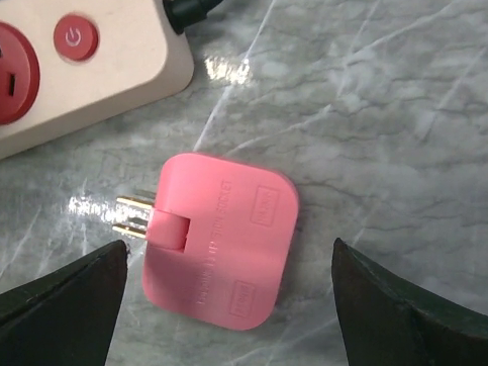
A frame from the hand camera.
**Question:** If each object's y is its pixel distance from the top edge of the image, which is nearer zero, the beige power strip or the pink plug? Format: JSON
**Answer:** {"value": "the beige power strip"}

**Question:** To pan the camera from the pink plug toward the beige power strip, which way should it turn, left or right? Format: JSON
**Answer:** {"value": "left"}

**Question:** If the pink plug and the beige power strip are sorted by x with reverse=False, which ends up last, the beige power strip or the pink plug? Format: JSON
**Answer:** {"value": "the pink plug"}

**Question:** If the photo were rotated 90 degrees clockwise, which would be further left: the pink plug or the beige power strip? Format: JSON
**Answer:** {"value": "the pink plug"}

